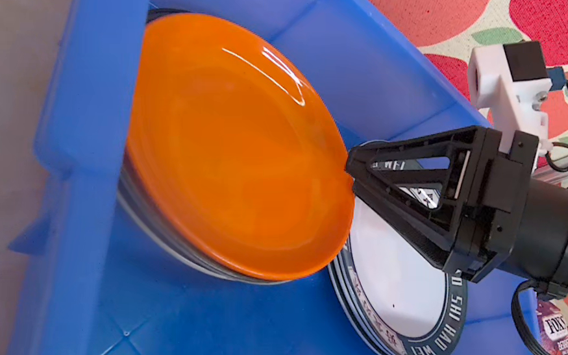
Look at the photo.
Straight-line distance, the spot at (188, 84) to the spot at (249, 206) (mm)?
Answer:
Approximately 69 millimetres.
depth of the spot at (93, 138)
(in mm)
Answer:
Approximately 151 millimetres.
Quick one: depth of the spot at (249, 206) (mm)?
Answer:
Approximately 266 millimetres.
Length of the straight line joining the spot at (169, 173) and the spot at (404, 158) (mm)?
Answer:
Approximately 125 millimetres.
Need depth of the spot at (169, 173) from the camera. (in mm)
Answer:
Approximately 227 millimetres.
